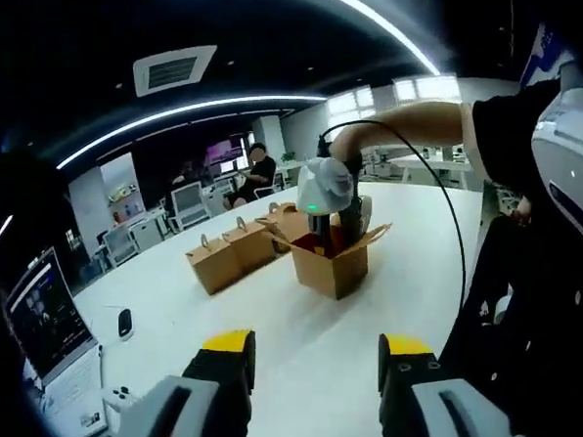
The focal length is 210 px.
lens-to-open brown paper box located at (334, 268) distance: 0.299 m.
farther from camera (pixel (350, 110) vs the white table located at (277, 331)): Pixel (350, 110).
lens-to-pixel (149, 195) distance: 4.143 m.
